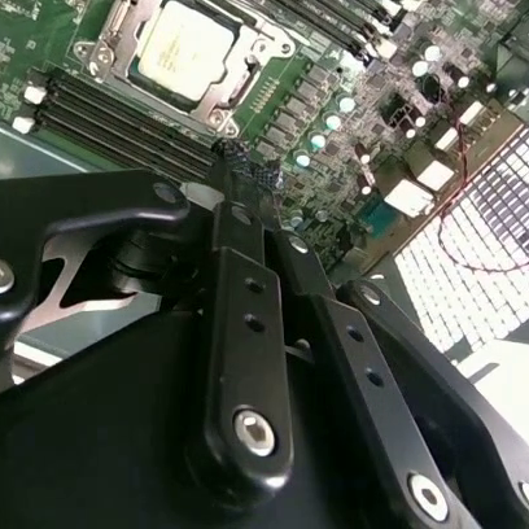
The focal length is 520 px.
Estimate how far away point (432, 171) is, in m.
0.280
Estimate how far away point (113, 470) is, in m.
0.058
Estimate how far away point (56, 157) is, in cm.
30.7
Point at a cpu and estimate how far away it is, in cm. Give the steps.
Position in the image: (188, 43)
Endpoints: (146, 29), (224, 73)
Size in pixels = √((224 − 146)² + (73 − 29)²) = 90 px
Physical size ≈ 4.6 cm
Depth = focal length × physical size ÷ size in pixels = 520 × 4.6 ÷ 90 = 26.6 cm
